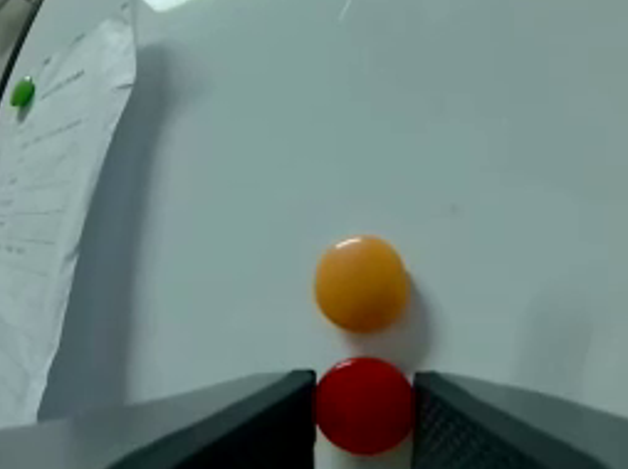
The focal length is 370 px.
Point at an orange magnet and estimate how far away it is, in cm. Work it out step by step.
Position in the image: (364, 280)
Endpoints: (363, 235), (363, 334)
Apparent size = 334 - 235 = 99 px
Actual size ~ 2.9 cm
Distance from the camera = focal length * actual size / apparent size = 370 * 2.9 / 99 = 10.8 cm
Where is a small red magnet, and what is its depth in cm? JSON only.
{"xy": [364, 408], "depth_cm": 10.3}
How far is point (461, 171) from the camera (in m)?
0.117
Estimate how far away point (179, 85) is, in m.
0.175
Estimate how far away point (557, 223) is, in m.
0.103
